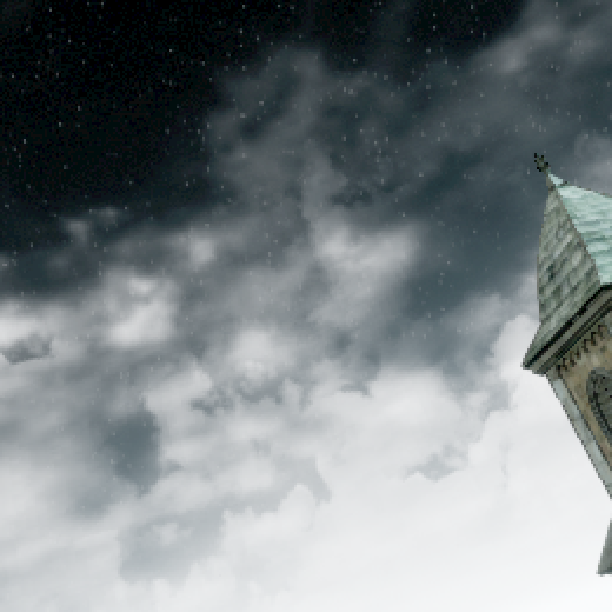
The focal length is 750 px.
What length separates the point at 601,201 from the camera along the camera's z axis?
26047mm

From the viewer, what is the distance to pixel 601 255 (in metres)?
23.9

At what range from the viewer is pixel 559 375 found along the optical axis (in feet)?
85.3

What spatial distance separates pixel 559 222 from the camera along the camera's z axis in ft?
85.2
